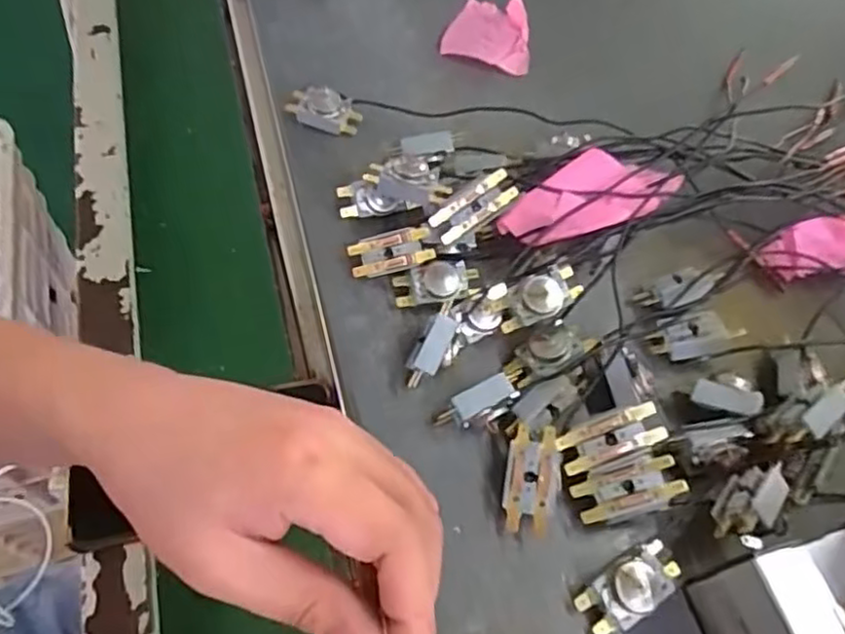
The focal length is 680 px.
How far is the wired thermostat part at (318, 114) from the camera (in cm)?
55.3
